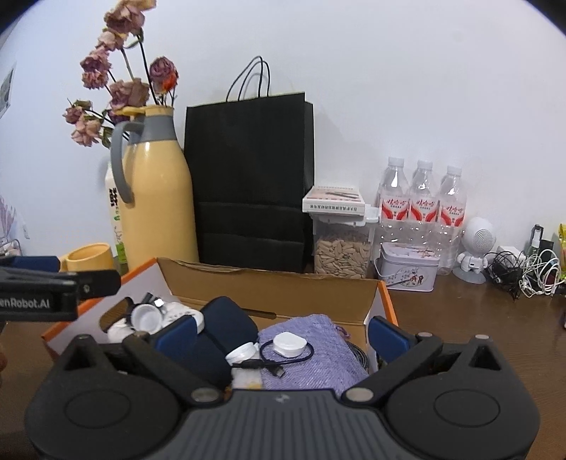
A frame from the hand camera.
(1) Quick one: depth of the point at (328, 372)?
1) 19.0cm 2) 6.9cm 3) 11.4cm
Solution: 1
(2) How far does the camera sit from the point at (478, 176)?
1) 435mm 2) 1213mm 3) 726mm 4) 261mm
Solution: 1
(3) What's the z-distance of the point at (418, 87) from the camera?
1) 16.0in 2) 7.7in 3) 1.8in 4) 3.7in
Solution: 1
